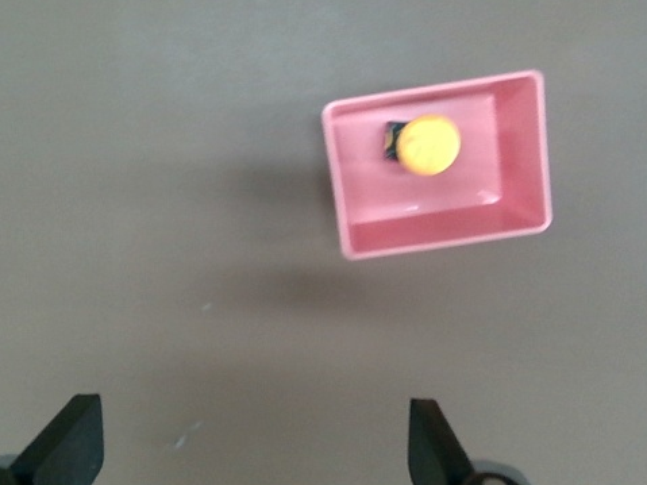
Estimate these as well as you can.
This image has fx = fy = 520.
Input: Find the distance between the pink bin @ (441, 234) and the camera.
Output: 39.0 centimetres
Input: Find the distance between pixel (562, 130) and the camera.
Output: 42.4 centimetres
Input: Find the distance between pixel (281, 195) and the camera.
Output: 42.8 centimetres
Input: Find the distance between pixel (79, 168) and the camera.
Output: 41.6 centimetres
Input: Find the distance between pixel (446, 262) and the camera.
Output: 44.7 centimetres
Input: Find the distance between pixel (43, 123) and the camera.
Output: 40.6 centimetres
